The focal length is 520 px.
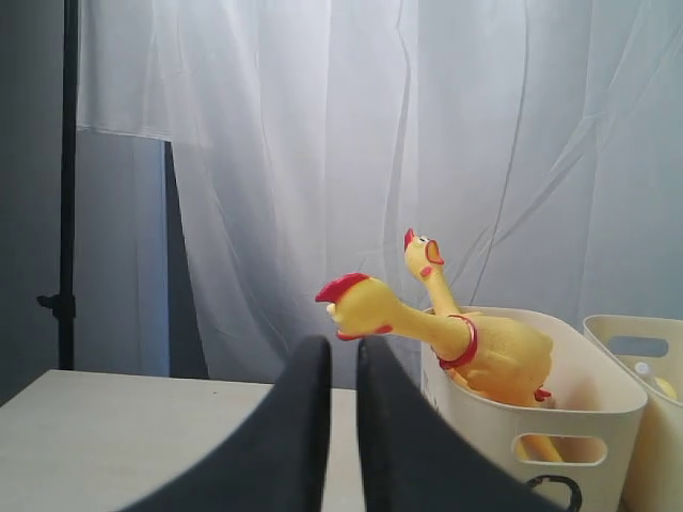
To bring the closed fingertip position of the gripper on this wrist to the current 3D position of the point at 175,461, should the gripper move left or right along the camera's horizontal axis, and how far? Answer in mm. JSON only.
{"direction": "left", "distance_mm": 180}

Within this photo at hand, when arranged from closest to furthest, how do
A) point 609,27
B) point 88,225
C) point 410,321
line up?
1. point 410,321
2. point 609,27
3. point 88,225

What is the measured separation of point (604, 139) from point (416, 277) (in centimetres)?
38.0

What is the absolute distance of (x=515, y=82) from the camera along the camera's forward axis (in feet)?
2.63

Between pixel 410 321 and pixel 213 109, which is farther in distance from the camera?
pixel 213 109

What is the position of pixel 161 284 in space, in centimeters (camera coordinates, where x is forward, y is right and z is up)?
(107.9, -36.6, -10.7)

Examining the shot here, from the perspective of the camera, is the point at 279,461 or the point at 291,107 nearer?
the point at 279,461

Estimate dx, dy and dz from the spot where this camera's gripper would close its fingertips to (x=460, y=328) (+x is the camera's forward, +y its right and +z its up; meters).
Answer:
(0.366, 0.109, -0.057)

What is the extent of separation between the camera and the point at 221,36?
826 mm

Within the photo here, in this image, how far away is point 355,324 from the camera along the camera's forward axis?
427 millimetres

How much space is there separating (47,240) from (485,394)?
2.830 ft

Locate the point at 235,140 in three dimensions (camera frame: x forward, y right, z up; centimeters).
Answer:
(86.2, -17.2, 15.0)

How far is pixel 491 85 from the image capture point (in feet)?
2.64

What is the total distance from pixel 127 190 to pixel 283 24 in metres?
0.47

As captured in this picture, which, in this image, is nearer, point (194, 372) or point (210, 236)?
point (210, 236)

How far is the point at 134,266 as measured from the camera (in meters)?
1.09

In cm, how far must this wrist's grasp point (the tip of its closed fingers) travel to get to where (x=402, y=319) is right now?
33.7

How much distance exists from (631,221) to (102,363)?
1068mm

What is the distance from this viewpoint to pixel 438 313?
0.65 m

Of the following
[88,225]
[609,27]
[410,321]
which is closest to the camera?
[410,321]

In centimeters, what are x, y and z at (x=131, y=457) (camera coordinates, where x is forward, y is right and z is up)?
(57.9, -22.7, -24.6)

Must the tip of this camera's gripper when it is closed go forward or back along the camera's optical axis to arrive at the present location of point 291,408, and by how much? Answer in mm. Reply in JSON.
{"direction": "back", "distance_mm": 35}

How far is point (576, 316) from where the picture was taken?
863 millimetres

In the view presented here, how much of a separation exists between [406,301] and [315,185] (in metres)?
0.25

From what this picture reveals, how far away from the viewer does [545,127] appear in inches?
31.90

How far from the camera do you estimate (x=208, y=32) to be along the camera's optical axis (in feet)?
2.73

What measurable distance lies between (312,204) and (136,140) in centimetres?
38.0
